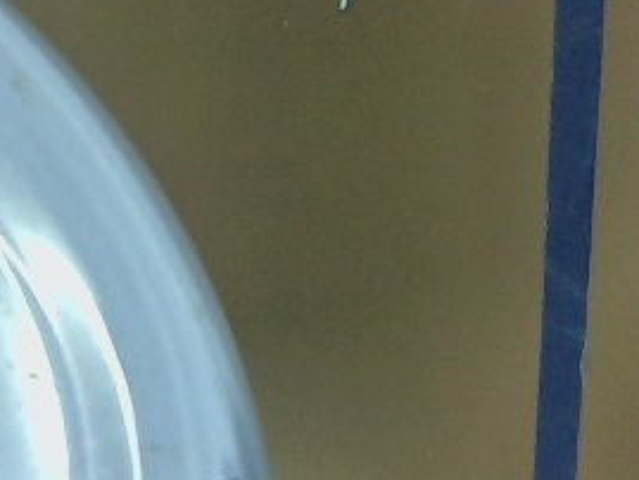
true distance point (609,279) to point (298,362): 7.5 cm
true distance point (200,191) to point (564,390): 9.7 cm
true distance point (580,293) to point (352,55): 7.5 cm
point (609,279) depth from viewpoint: 26.1 cm
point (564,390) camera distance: 27.2 cm
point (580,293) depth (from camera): 26.3 cm
